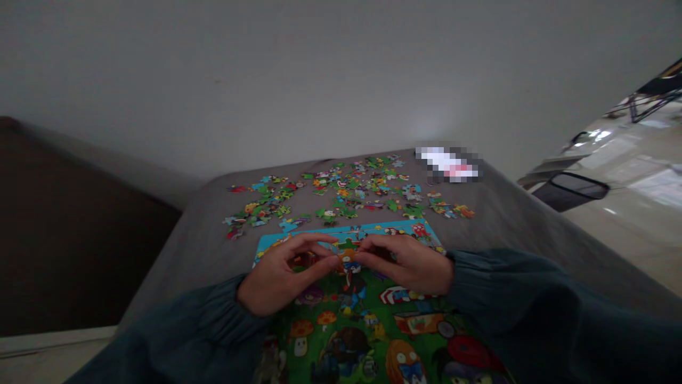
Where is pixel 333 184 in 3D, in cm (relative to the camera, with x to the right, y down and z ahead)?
(-3.0, -2.5, 39.8)

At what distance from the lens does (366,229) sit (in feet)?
1.005

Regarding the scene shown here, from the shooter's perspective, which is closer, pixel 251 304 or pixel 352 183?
pixel 251 304

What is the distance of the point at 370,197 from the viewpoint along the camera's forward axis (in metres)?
0.362

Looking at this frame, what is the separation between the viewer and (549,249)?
26.0 cm

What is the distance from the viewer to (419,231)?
0.297 metres

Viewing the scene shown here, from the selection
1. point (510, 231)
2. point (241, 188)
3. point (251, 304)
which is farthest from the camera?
point (241, 188)

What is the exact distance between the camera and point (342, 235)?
0.980 feet

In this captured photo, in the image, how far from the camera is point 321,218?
330 millimetres

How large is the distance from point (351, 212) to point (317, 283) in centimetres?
15.9

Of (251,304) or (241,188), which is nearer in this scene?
(251,304)

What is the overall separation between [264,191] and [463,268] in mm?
385

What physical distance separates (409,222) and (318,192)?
203 millimetres

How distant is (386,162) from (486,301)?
0.377 m

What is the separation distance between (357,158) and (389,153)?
93mm

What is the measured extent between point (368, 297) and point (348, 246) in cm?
10.3

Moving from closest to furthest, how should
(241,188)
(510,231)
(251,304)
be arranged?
(251,304)
(510,231)
(241,188)

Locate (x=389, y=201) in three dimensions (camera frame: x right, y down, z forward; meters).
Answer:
(0.089, 0.024, 0.352)

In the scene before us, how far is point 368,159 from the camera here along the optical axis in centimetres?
46.4

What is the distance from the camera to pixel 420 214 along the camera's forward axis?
32.6cm

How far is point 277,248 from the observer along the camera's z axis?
0.191 meters

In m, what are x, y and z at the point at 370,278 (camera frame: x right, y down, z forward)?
(0.034, 0.163, 0.244)
